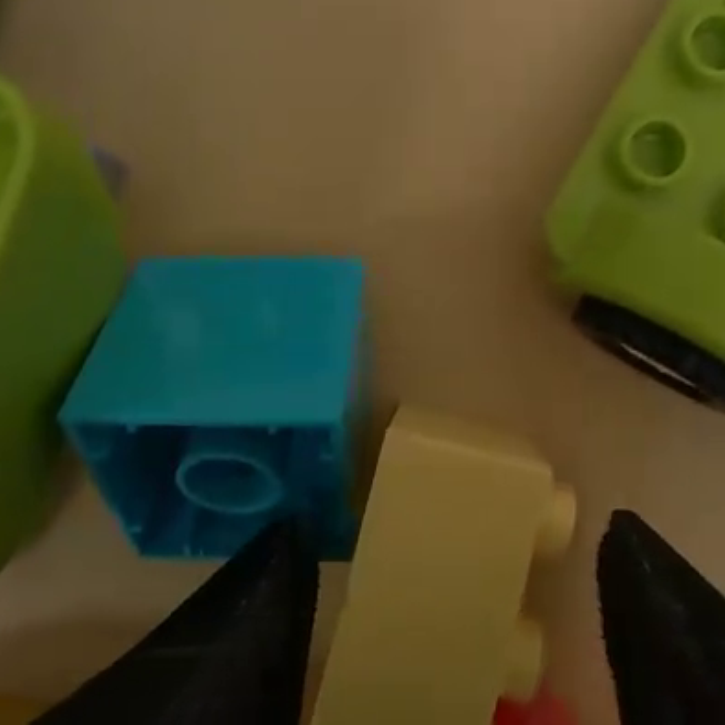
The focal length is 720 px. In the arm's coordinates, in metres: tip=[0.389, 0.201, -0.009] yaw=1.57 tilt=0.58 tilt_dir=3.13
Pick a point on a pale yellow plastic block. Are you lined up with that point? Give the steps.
Pale yellow plastic block: at (437, 571)
Going straight down, the gripper lands at: (454, 551)
Error right in the picture ≈ -0.002 m
Error up in the picture ≈ 0.001 m
Picture right, in the arm's axes = (cos(yaw), sin(yaw)) = (cos(1.57), sin(1.57)) = (0.001, 1.000)
Picture up, in the arm's axes = (-sin(yaw), cos(yaw)) = (-1.000, 0.001)
Move = error right * picture right + error up * picture up = -0.002 * (0.001, 1.000) + 0.001 * (-1.000, 0.001) = (-0.001, -0.002) m
Goal = tip + move = (0.389, 0.201) + (-0.001, -0.002) = (0.388, 0.199) m
Distance to move = sqrt((-0.001)^2 + (-0.002)^2) = 0.002 m
Lined up (within 0.02 m)? 0.002 < 0.02, so yes
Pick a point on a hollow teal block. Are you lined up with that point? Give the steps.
Hollow teal block: at (230, 331)
Going straight down, the gripper lands at: (454, 551)
Error right in the picture ≈ -0.028 m
Error up in the picture ≈ 0.029 m
Picture right, in the arm's axes = (cos(yaw), sin(yaw)) = (cos(1.57), sin(1.57)) = (0.001, 1.000)
Picture up, in the arm's axes = (-sin(yaw), cos(yaw)) = (-1.000, 0.001)
Move = error right * picture right + error up * picture up = -0.028 * (0.001, 1.000) + 0.029 * (-1.000, 0.001) = (-0.029, -0.028) m
Goal = tip + move = (0.389, 0.201) + (-0.029, -0.028) = (0.360, 0.173) m
Distance to move = sqrt((-0.029)^2 + (-0.028)^2) = 0.040 m
Lined up (within 0.02 m)? 0.040 >= 0.02, so no
